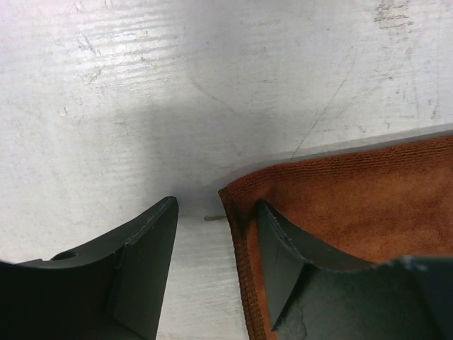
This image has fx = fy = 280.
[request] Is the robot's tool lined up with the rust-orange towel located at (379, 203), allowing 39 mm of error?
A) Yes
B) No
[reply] B)
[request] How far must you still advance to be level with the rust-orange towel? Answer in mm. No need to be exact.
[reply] 7 mm
